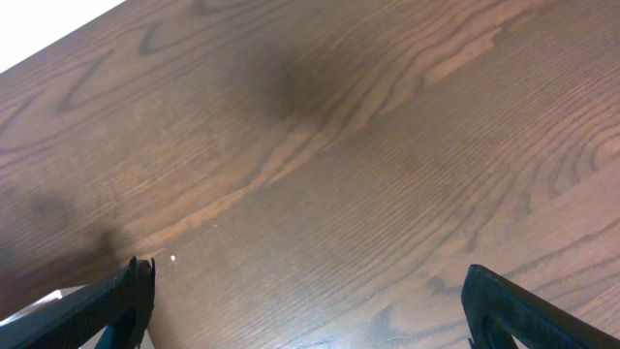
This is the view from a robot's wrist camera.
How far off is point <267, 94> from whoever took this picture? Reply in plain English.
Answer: It's roughly 39.7 cm from the lens.
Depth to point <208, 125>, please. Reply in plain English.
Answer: The camera is 39.5 cm from point <208, 125>.
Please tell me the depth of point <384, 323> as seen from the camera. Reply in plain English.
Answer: 32.6 cm.
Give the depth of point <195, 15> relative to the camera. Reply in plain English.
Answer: It's roughly 43.5 cm from the lens.
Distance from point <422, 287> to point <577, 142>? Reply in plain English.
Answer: Looks like 23.8 cm.
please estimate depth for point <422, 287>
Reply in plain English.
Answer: 32.9 cm, roughly.
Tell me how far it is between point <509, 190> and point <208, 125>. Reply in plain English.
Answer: ~35.8 cm
